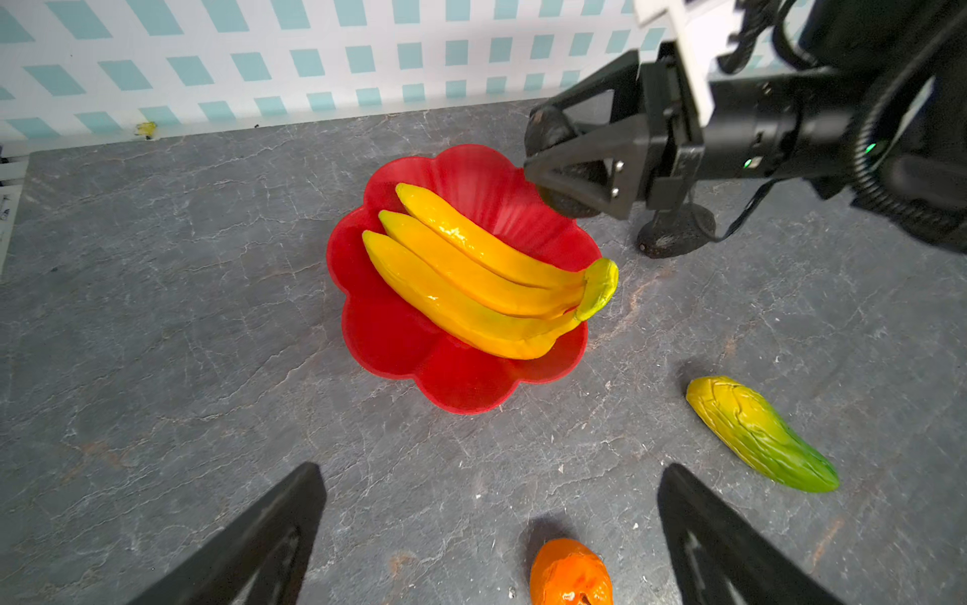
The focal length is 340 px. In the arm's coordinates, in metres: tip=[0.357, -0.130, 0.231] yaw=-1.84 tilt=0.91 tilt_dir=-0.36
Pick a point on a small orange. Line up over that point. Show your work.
Small orange: at (569, 572)
Going straight down, the gripper lands at: (454, 472)
Offset right in the image ≈ 0.083 m
Offset up in the image ≈ -0.061 m
Image right, in the arm's axes = (cos(yaw), sin(yaw)) = (cos(-1.84), sin(-1.84)) = (-0.266, -0.964)
Image up, in the arm's axes = (-sin(yaw), cos(yaw)) = (0.964, -0.266)
Move = offset right * image right + offset up * image up = 0.083 * (-0.266, -0.964) + (-0.061) * (0.964, -0.266) = (-0.081, -0.064) m
Goal = tip + move = (0.357, -0.130) + (-0.081, -0.064) = (0.276, -0.194) m
Length of the move = sqrt((-0.081)^2 + (-0.064)^2) = 0.103 m
Lined up before the move (within 0.02 m)? 0.103 >= 0.02, so no
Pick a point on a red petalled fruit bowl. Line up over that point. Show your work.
Red petalled fruit bowl: at (398, 345)
Going straight down, the gripper lands at: (454, 472)
Offset right in the image ≈ -0.054 m
Offset up in the image ≈ 0.094 m
Image right, in the arm's axes = (cos(yaw), sin(yaw)) = (cos(-1.84), sin(-1.84)) = (-0.266, -0.964)
Image up, in the arm's axes = (-sin(yaw), cos(yaw)) = (0.964, -0.266)
Move = offset right * image right + offset up * image up = -0.054 * (-0.266, -0.964) + 0.094 * (0.964, -0.266) = (0.105, 0.027) m
Goal = tip + move = (0.357, -0.130) + (0.105, 0.027) = (0.462, -0.103) m
Length of the move = sqrt(0.105^2 + 0.027^2) = 0.108 m
Lined up before the move (within 0.02 m)? 0.108 >= 0.02, so no
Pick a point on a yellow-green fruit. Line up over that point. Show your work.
Yellow-green fruit: at (740, 417)
Going straight down, the gripper lands at: (454, 472)
Offset right in the image ≈ 0.247 m
Offset up in the image ≈ 0.039 m
Image right, in the arm's axes = (cos(yaw), sin(yaw)) = (cos(-1.84), sin(-1.84)) = (-0.266, -0.964)
Image up, in the arm's axes = (-sin(yaw), cos(yaw)) = (0.964, -0.266)
Move = offset right * image right + offset up * image up = 0.247 * (-0.266, -0.964) + 0.039 * (0.964, -0.266) = (-0.028, -0.248) m
Goal = tip + move = (0.357, -0.130) + (-0.028, -0.248) = (0.329, -0.378) m
Length of the move = sqrt((-0.028)^2 + (-0.248)^2) = 0.250 m
Lined up before the move (within 0.02 m)? 0.250 >= 0.02, so no
